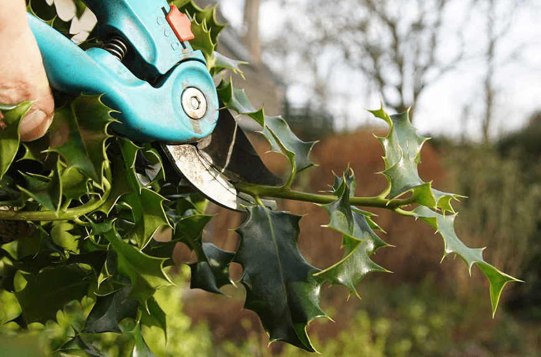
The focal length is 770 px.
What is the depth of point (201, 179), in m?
0.333
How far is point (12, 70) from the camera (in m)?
0.260
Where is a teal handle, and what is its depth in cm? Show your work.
Pixel: (129, 89)
Endpoints: (39, 48), (215, 123)
Size in pixels = √((215 - 39)² + (123 - 48)²) = 191 px
Real size ≈ 7.5 cm
Depth = focal length · real size / size in pixels = 770 · 7.5 / 191 = 30.2 cm
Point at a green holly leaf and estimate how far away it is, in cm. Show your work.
Pixel: (278, 276)
Endpoints: (257, 206), (299, 347)
Size in pixels = √((299 - 257)² + (347 - 206)²) = 147 px
Real size ≈ 6.0 cm
Depth = focal length · real size / size in pixels = 770 · 6.0 / 147 = 31.4 cm
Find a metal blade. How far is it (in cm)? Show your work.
Pixel: (222, 165)
Endpoints: (162, 144), (274, 202)
Size in pixels = √((274 - 162)² + (202 - 144)²) = 126 px
Real size ≈ 5.8 cm
Depth = focal length · real size / size in pixels = 770 · 5.8 / 126 = 35.4 cm
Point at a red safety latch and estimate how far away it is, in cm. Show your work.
Pixel: (180, 24)
Endpoints: (171, 5), (189, 40)
Size in pixels = √((189 - 171)² + (40 - 5)²) = 39 px
Real size ≈ 1.7 cm
Depth = focal length · real size / size in pixels = 770 · 1.7 / 39 = 33.6 cm
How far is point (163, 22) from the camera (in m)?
0.323
